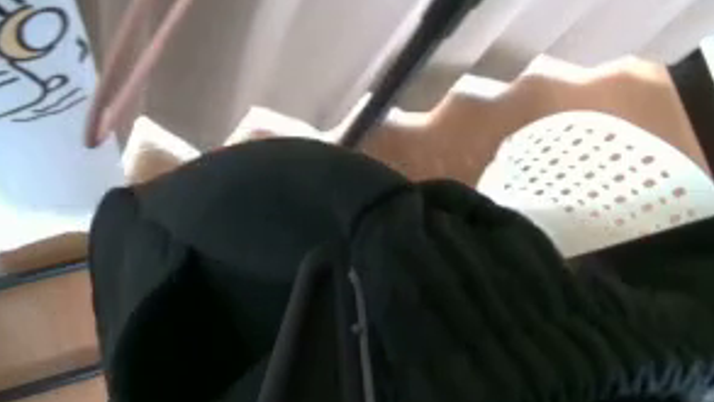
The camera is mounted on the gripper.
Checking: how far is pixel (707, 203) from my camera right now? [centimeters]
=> Around 122.7 cm.
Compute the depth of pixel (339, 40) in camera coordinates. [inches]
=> 44.6 in, roughly.
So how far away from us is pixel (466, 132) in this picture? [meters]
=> I'd estimate 1.520 m.
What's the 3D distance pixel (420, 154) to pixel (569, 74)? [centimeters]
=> About 38.7 cm apart.
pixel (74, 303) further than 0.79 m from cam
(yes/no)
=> Yes.
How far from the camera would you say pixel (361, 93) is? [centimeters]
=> 132.9 cm.
